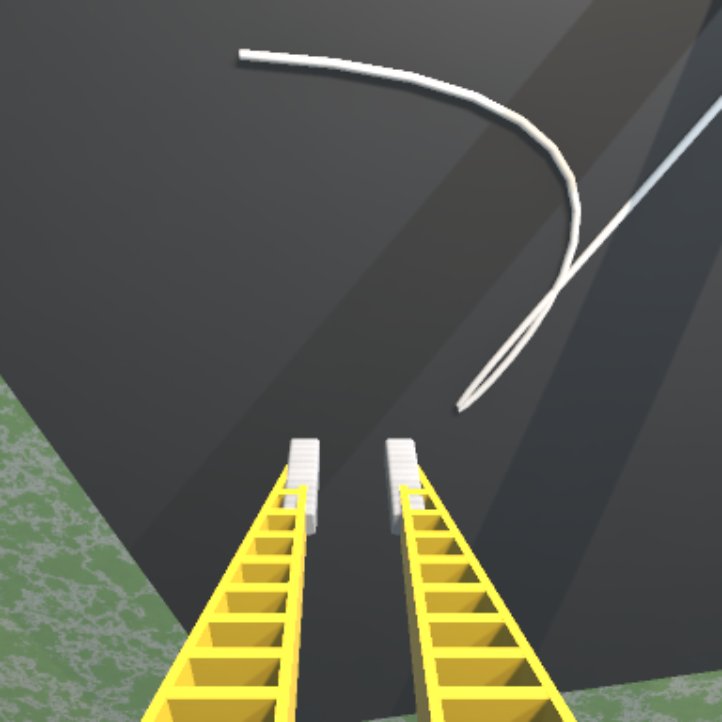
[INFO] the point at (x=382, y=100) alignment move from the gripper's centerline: Right: 2.2 centimetres, then up: 4.9 centimetres
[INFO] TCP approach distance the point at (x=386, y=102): 27.5 centimetres
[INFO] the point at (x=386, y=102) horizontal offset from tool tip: Right: 2.5 centimetres
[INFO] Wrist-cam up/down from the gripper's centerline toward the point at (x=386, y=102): Up
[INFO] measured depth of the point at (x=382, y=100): 36.1 centimetres
